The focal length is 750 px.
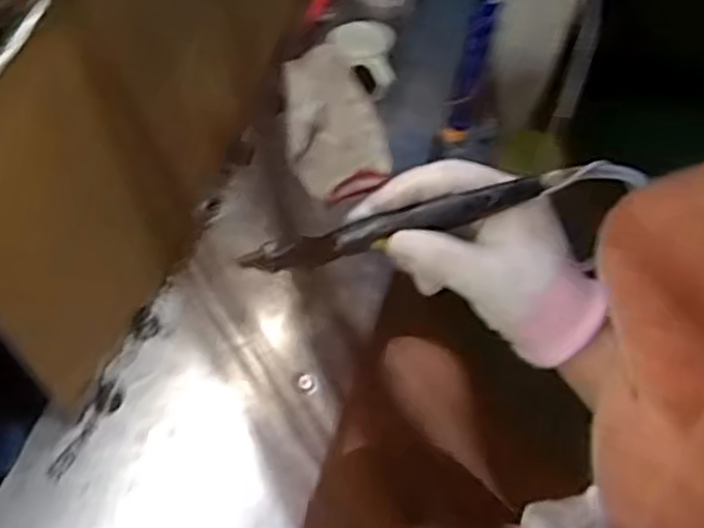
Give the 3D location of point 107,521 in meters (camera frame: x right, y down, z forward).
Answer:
(-0.188, 0.198, 0.572)

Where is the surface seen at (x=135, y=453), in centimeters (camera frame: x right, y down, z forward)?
(-17.6, 15.4, 60.1)

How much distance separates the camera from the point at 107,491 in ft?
1.916

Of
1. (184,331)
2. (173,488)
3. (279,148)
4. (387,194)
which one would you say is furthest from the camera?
(279,148)

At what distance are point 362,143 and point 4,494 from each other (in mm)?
468

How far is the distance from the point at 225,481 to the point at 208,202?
280 millimetres

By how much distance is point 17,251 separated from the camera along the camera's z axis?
689mm

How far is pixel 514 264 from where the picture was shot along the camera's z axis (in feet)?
1.209

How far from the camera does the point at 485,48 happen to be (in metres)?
0.750

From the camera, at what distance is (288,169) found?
75.3 centimetres

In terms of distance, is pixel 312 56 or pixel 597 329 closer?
pixel 597 329

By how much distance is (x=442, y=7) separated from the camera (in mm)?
924

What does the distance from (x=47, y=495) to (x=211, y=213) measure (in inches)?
11.78

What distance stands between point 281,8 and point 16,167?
12.45 inches

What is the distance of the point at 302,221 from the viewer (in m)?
0.740

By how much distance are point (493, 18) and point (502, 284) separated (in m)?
0.445

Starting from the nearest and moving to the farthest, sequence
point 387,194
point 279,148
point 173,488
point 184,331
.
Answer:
point 387,194 → point 173,488 → point 184,331 → point 279,148

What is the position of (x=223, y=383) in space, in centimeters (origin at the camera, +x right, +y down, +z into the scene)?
(-11.1, 10.3, 64.3)

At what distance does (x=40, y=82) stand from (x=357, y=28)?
0.339 m

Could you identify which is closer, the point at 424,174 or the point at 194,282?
the point at 424,174

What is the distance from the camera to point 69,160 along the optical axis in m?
0.695

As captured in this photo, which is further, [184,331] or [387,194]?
[184,331]

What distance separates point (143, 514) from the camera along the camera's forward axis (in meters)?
0.575
